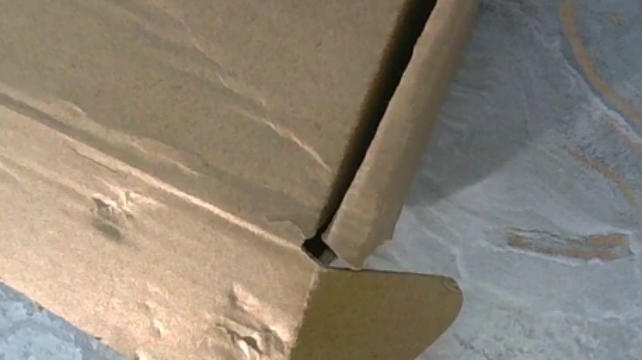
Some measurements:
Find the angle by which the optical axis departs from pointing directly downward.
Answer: 18 degrees.
